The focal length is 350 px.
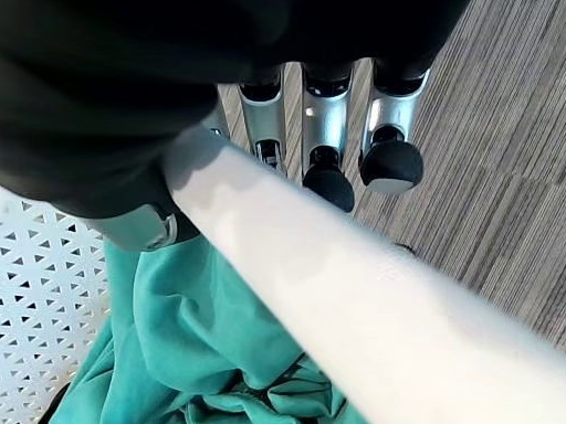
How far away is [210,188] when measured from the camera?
0.076 m

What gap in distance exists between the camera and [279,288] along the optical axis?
5.9 cm

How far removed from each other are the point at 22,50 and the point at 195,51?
20 millimetres

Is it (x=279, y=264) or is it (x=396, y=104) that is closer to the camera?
(x=279, y=264)

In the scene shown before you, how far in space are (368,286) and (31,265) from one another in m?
0.215

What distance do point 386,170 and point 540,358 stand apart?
90 millimetres

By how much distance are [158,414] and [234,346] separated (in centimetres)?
5.1

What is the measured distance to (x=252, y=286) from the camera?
0.213 ft

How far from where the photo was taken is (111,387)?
145 mm

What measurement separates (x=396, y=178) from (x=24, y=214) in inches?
7.54

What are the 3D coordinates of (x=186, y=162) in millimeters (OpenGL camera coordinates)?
(-22, 11, -81)

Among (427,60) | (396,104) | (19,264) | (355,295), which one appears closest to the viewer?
(355,295)

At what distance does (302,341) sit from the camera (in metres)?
0.057

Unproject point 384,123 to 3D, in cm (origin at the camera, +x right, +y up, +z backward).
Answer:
(3.7, 3.2, -13.1)

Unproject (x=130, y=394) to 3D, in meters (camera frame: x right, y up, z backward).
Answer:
(-0.064, -0.077, -0.141)

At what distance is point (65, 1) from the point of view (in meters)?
0.040

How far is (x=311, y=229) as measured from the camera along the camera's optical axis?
0.063m

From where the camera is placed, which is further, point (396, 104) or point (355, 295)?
point (396, 104)

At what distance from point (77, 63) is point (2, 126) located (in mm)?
16

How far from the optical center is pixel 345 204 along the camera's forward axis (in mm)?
136

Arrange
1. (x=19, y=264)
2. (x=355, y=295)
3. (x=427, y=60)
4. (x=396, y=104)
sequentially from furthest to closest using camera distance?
(x=19, y=264), (x=396, y=104), (x=427, y=60), (x=355, y=295)

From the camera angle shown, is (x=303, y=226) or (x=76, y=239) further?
(x=76, y=239)

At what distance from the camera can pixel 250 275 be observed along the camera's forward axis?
0.065 metres
